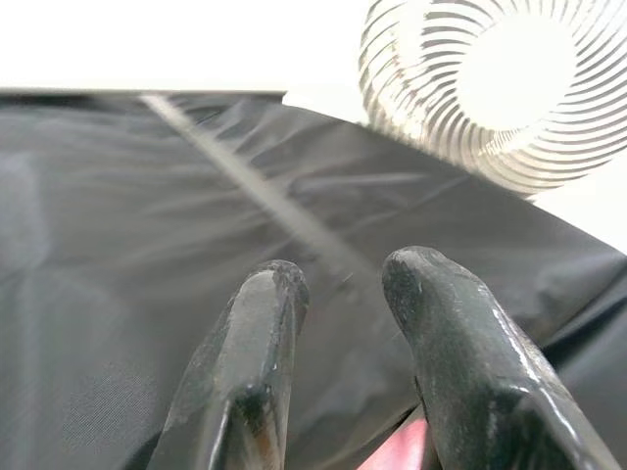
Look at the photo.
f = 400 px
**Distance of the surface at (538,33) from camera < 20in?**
yes

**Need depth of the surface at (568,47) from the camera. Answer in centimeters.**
about 31cm

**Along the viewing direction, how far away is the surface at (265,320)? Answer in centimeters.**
about 7cm

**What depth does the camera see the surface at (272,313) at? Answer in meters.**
about 0.07m

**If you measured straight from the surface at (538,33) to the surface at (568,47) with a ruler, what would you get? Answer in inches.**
about 1in

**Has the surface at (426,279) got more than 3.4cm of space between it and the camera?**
yes

